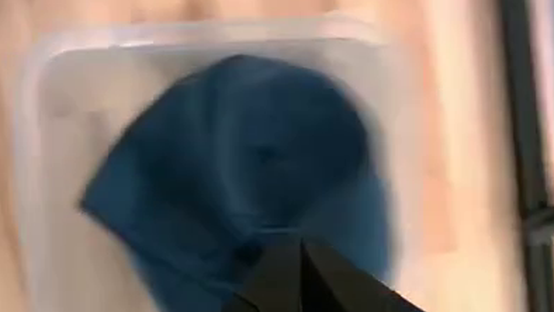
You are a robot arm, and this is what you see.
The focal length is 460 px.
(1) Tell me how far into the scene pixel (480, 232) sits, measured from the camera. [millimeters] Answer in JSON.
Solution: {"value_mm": 401}
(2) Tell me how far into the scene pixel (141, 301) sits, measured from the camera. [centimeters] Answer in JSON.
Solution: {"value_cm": 37.3}
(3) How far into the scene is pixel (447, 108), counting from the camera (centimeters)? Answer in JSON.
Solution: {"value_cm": 39.7}
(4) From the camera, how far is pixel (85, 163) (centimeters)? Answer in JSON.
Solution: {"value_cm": 36.8}
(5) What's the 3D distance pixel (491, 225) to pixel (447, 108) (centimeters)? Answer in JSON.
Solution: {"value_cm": 10.8}
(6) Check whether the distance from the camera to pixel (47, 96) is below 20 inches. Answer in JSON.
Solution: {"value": true}
